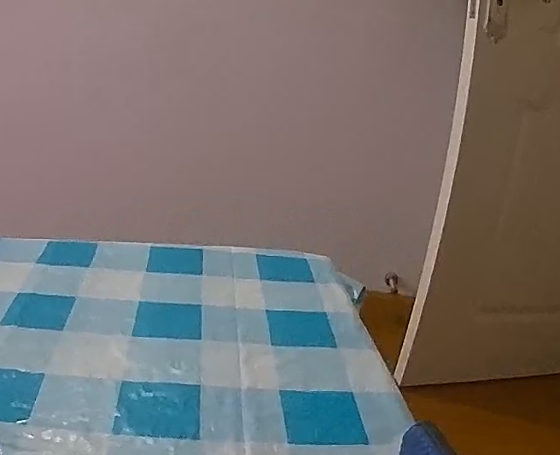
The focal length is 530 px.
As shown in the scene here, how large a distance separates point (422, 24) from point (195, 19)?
62.0cm

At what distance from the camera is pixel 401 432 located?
34.3 centimetres

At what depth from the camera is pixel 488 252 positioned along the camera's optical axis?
3.901 feet

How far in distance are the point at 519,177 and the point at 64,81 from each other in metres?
1.264

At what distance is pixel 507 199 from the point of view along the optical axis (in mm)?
1142

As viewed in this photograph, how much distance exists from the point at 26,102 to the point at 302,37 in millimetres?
850

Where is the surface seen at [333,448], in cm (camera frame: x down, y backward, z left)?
(14.2, -32.0, -3.8)

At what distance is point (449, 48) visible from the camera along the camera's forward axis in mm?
1365

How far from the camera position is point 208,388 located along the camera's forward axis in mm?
358

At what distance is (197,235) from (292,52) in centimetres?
62.1

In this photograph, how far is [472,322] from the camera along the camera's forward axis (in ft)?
4.156

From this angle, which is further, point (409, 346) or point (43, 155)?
point (43, 155)

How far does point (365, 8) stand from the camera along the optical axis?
1.336 metres

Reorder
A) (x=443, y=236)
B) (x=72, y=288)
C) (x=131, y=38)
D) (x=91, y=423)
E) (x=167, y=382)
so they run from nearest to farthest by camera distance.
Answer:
1. (x=91, y=423)
2. (x=167, y=382)
3. (x=72, y=288)
4. (x=443, y=236)
5. (x=131, y=38)

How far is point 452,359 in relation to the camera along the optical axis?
1307 mm

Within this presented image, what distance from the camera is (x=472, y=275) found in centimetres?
120.7

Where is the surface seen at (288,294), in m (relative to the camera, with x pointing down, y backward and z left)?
(0.064, -0.505, -0.008)

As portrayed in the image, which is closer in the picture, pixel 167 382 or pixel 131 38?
pixel 167 382

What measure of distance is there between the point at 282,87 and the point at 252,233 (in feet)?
1.476

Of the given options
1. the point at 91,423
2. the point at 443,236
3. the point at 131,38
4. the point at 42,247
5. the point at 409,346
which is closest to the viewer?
the point at 91,423

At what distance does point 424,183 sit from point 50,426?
138.0cm

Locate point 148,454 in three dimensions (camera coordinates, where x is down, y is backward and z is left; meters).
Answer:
(0.137, -0.289, 0.077)

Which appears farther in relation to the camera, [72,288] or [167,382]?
[72,288]
